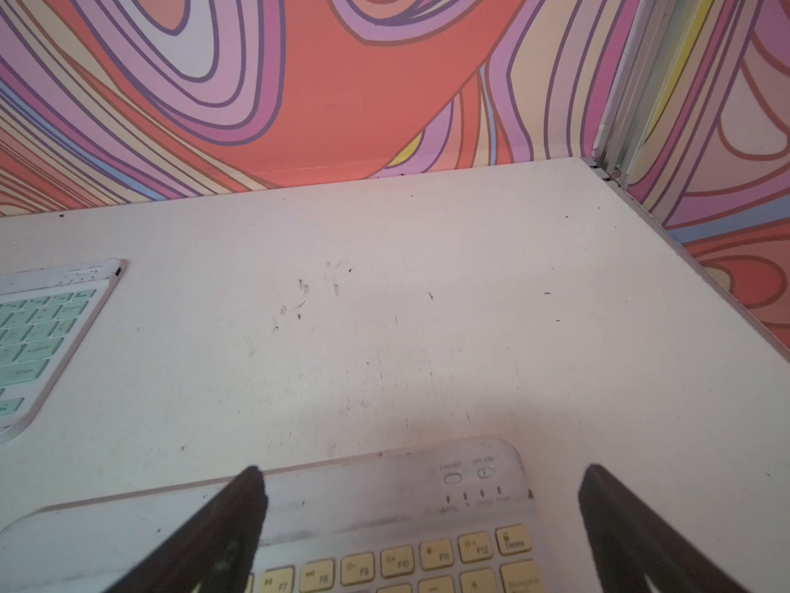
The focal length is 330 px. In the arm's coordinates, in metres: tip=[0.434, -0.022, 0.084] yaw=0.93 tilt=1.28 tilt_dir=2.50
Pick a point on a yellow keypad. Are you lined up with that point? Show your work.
Yellow keypad: at (435, 550)
Where the gripper would land if lowered vertically: (426, 549)
Error right in the image ≈ 0.003 m
Error up in the image ≈ -0.001 m
Image right, in the arm's axes = (cos(yaw), sin(yaw)) = (cos(0.93), sin(0.93)) = (0.598, 0.802)
Image up, in the arm's axes = (-sin(yaw), cos(yaw)) = (-0.802, 0.598)
Move = error right * image right + error up * image up = 0.003 * (0.598, 0.802) + (-0.001) * (-0.802, 0.598) = (0.003, 0.002) m
Goal = tip + move = (0.434, -0.022) + (0.003, 0.002) = (0.437, -0.020) m
Distance to move = sqrt(0.003^2 + 0.002^2) = 0.004 m
Lined up (within 0.02 m)? 0.004 < 0.02, so yes
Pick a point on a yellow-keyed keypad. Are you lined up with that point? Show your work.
Yellow-keyed keypad: at (395, 557)
Where the gripper would land if lowered vertically: (426, 549)
Error right in the image ≈ -0.013 m
Error up in the image ≈ -0.002 m
Image right, in the arm's axes = (cos(yaw), sin(yaw)) = (cos(0.93), sin(0.93)) = (0.598, 0.802)
Image up, in the arm's axes = (-sin(yaw), cos(yaw)) = (-0.802, 0.598)
Move = error right * image right + error up * image up = -0.013 * (0.598, 0.802) + (-0.002) * (-0.802, 0.598) = (-0.006, -0.012) m
Goal = tip + move = (0.434, -0.022) + (-0.006, -0.012) = (0.428, -0.034) m
Distance to move = sqrt((-0.006)^2 + (-0.012)^2) = 0.013 m
Lined up (within 0.02 m)? 0.013 < 0.02, so yes
